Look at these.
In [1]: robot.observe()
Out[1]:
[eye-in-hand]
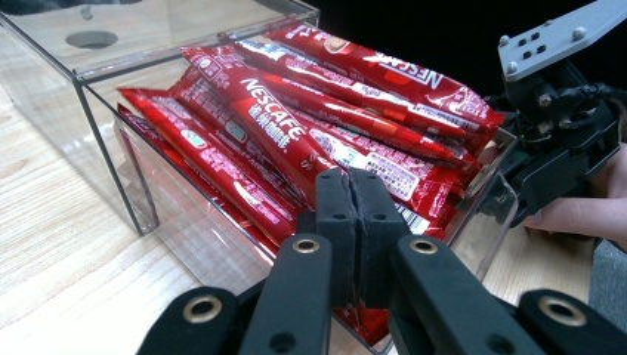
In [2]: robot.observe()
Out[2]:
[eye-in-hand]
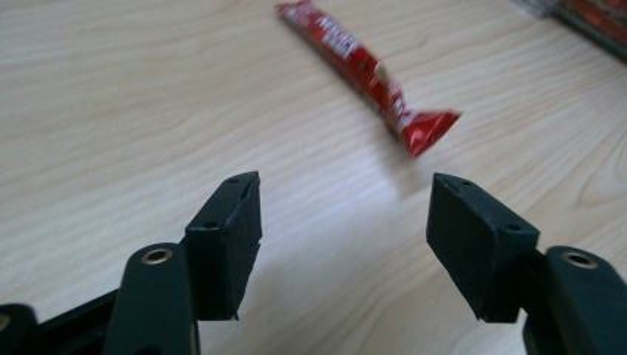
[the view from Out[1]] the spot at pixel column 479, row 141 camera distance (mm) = 154
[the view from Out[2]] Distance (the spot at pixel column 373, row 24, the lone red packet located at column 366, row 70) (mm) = 67
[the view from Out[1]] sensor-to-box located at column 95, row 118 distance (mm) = 138
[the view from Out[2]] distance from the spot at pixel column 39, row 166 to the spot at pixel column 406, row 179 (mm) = 161
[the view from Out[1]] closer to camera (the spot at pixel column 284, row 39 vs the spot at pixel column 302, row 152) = spot at pixel column 302, row 152
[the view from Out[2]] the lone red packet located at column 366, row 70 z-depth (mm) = 172
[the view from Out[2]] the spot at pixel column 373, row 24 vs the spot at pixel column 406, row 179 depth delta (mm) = 70
